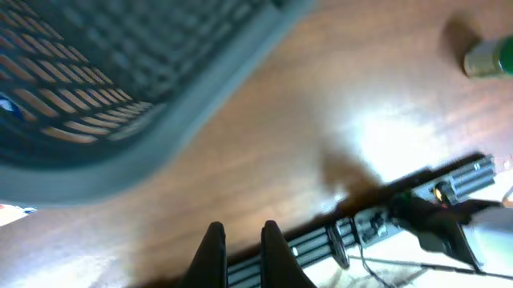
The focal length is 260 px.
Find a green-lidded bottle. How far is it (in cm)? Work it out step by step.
Pixel: (489, 59)
Opposite edges: (488, 41), (489, 76)
Size in pixels = sqrt((489 - 488)**2 + (76 - 41)**2) = 35 px
Actual size ~ 5.5 cm
Depth = focal length * actual size / size in pixels = 260 * 5.5 / 35 = 40.9 cm
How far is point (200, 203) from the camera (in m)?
0.413
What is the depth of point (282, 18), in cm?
12.3
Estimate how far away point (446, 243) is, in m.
0.335
